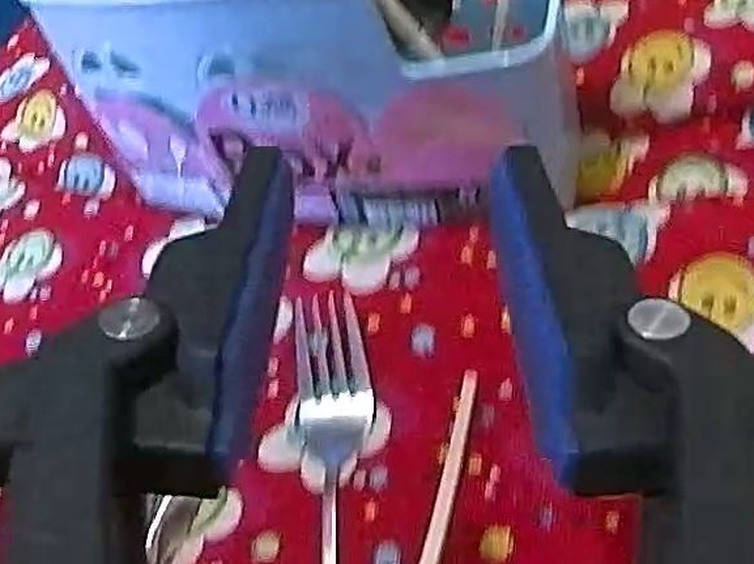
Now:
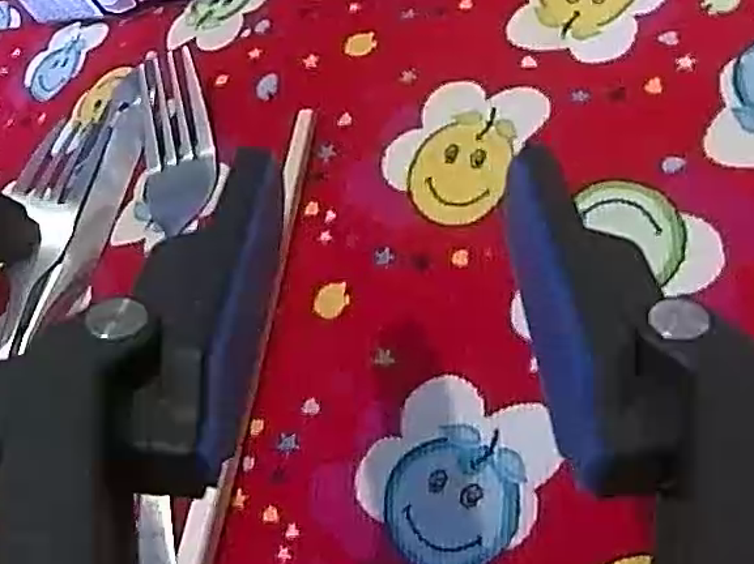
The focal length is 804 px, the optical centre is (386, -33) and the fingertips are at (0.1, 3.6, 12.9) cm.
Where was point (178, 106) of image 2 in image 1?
[332, 343]
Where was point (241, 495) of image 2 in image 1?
out of view
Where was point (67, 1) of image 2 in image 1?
[192, 198]
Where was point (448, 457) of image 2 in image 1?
out of view
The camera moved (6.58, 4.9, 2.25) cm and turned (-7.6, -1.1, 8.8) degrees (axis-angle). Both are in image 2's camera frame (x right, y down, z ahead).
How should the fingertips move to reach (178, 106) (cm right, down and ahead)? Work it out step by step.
Same point in image 1: (332, 343)
Lens distortion: large, but it mostly cancels out here
Without the rotation = (332, 343) rotated by (7.6, 1.1, -8.8) degrees = (397, 223)
Disparity in x = 397 - 178 = 219 px
Pixels from centre = 397 - 386 = 11 px
Depth = (focal length * move right - pixels from centre * move ahead) / disparity = (804 * 6.58 - 11 * 2.25) / 219 = (5290.32 - 24.75) / 219 = 5265.57 / 219 = 24.0 cm
Right of the camera: about -6.5 cm
Down from the camera: about 4.3 cm
From the fingertips = (right, down, depth) - fingertips = (-6.5, 4.3, 24.0) - (0.1, 3.6, 12.9) = (-6.6, 0.7, 11.1) cm
If I closed now, would that point be between the fingertips? no
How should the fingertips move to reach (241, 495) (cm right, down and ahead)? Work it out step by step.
Same point in image 1: out of view, so can't triangulate
Depth: about 13.6 cm
Right of the camera: about -3.0 cm
Down from the camera: about 10.8 cm
From the fingertips = (right, down, depth) - fingertips = (-3.0, 10.8, 13.6) - (0.1, 3.6, 12.9) = (-3.1, 7.2, 0.7) cm
If I closed now, would that point be between the fingertips? no
